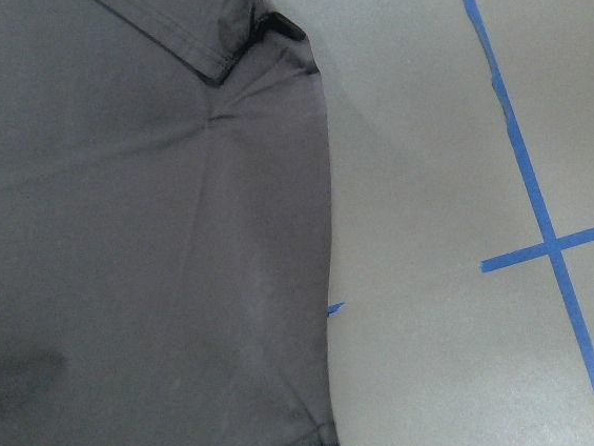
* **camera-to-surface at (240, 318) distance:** 0.404 m.
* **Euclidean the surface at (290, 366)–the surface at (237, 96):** 0.234 m.
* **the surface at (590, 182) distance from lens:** 0.389 m.
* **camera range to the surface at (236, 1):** 0.425 m.
